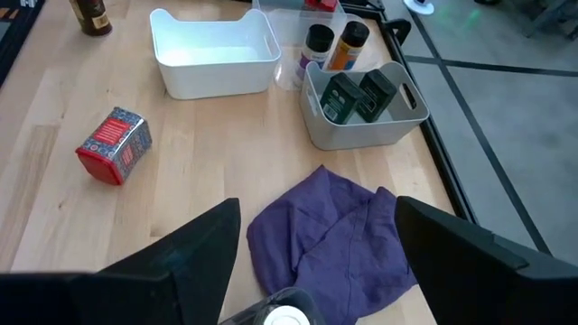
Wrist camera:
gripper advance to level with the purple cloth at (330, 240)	244 mm
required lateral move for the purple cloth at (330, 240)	right
